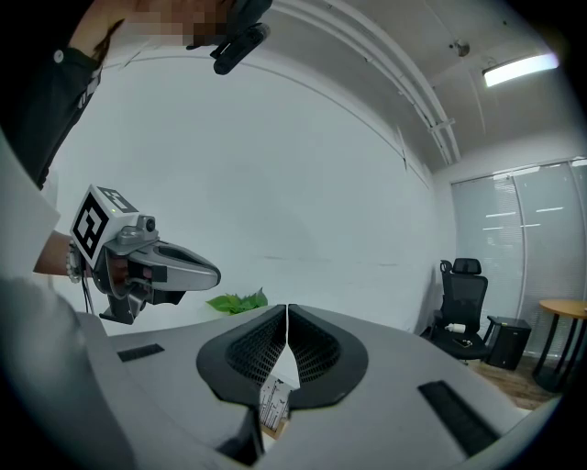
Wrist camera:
How much further away from here is pixel (368, 163) than pixel (222, 117)?
Answer:
14.2 inches
Does pixel (250, 263) sit beyond the 45 inches mark from the camera? (Y/N)
Answer:
N
Of pixel (388, 206) and pixel (279, 221), is the latter farther from the camera? (Y/N)
Answer:
N
Which has the larger depth value, pixel (350, 293) or pixel (243, 219)?
Answer:
pixel (350, 293)
Measure how far pixel (388, 206) and pixel (279, 221) are from each other.
Answer:
32.6 inches
